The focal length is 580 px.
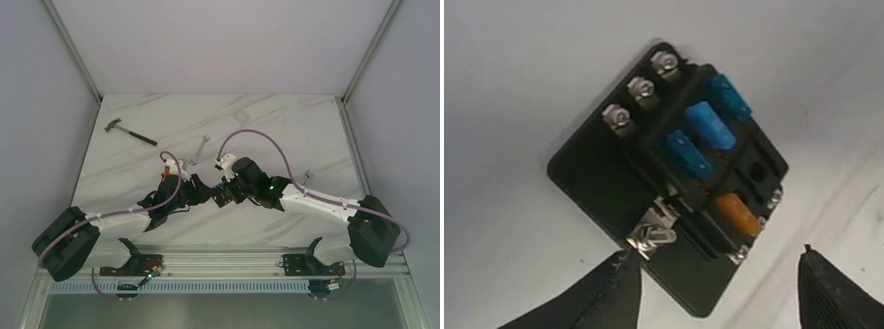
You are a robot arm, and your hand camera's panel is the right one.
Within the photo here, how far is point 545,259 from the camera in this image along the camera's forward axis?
182 millimetres

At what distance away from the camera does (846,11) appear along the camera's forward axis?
28.4 cm

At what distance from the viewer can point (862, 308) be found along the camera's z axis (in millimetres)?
98

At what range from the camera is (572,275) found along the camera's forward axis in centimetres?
18.6

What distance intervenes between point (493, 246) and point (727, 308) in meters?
0.096

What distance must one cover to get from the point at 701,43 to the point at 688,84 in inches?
1.42

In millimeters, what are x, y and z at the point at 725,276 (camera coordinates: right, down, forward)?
(23, 43, 217)

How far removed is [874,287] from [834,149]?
0.074 m

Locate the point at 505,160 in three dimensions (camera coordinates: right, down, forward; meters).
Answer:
(-0.047, -0.001, 0.177)

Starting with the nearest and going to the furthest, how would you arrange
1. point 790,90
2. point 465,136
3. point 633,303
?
point 633,303 < point 465,136 < point 790,90

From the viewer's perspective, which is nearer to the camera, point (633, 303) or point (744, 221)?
point (633, 303)

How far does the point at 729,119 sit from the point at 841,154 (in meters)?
0.096

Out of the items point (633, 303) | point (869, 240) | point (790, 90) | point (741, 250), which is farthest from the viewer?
point (869, 240)

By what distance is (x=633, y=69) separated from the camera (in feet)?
0.666

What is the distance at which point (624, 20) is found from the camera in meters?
0.206

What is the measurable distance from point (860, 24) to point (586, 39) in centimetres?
16.1

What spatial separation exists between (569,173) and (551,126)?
0.053 ft

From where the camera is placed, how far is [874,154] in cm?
28.8

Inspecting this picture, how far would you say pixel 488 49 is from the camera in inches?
6.98

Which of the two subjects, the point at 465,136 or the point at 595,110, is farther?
the point at 595,110

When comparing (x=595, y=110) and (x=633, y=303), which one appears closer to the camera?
(x=633, y=303)

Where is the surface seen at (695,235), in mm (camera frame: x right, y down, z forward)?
(12, 26, 204)

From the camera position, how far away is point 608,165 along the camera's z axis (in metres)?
0.191
